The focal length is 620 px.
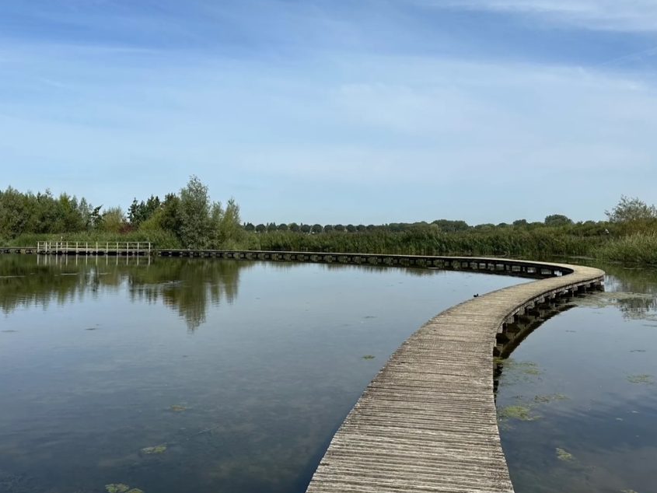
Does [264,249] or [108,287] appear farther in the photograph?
[264,249]

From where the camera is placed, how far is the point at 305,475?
5540 millimetres

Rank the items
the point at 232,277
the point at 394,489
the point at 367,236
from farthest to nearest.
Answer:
the point at 367,236 > the point at 232,277 > the point at 394,489

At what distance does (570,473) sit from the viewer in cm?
557

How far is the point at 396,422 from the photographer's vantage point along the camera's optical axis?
224 inches

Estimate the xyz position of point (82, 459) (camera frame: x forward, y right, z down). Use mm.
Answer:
(5836, -2329, 2009)

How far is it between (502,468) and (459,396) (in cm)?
178

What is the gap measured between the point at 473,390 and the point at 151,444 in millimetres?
3393

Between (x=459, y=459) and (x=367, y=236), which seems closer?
(x=459, y=459)

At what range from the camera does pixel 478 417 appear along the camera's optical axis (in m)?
5.84

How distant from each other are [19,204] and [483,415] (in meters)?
57.7

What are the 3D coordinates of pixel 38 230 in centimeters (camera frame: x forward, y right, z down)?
(5800, -2724, -149)

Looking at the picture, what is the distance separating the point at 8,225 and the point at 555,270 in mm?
47372

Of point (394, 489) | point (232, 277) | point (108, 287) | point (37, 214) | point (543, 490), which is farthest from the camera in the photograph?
point (37, 214)

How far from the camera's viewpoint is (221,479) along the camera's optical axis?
5459 millimetres

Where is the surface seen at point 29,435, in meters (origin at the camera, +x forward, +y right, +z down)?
(6.46, -3.13, 1.97)

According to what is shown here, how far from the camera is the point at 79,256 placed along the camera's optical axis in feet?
140

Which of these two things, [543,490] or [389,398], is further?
[389,398]

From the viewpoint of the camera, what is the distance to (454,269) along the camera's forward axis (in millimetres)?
30684

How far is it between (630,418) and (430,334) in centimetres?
339

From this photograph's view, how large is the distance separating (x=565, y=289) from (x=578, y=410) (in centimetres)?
1108

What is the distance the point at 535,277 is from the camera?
84.2 feet

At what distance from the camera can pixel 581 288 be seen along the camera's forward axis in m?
19.6
